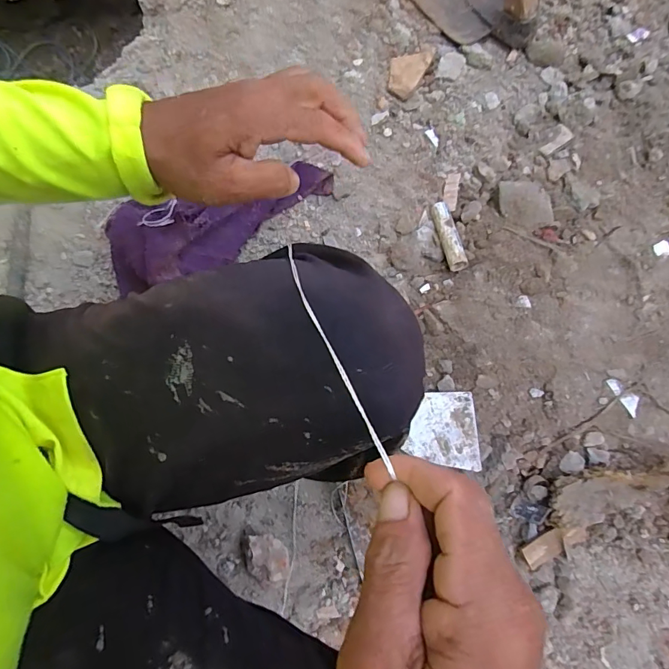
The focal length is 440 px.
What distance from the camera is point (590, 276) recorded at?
2.012 ft

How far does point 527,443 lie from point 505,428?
3.2 cm

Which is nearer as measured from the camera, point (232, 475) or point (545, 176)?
point (232, 475)

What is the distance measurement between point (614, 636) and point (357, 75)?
34.42 inches

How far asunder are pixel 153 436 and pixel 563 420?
0.527 meters

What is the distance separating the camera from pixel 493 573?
15.0 cm

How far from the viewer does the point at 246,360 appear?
9.80 inches

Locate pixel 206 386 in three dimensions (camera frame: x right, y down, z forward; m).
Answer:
(-0.074, 0.030, 0.255)

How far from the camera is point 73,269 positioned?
24.66 inches

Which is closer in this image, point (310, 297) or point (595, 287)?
point (310, 297)

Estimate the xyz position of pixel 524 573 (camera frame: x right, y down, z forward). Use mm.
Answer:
(248, 312, 580)

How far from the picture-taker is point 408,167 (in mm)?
682

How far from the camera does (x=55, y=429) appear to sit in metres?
0.303

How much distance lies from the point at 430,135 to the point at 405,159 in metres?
0.054

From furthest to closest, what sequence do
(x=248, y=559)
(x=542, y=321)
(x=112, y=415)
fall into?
(x=542, y=321)
(x=248, y=559)
(x=112, y=415)

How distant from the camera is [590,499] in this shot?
0.558 m

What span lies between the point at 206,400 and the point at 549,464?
488mm

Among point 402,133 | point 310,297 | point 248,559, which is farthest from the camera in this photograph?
point 402,133

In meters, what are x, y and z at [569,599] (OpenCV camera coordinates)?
(0.298, 0.336, 0.564)

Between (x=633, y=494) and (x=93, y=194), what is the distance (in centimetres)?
67.5

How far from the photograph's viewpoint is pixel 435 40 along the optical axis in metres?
0.703

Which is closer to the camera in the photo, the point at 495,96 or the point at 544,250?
the point at 544,250

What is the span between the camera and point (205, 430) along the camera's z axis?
0.862 feet
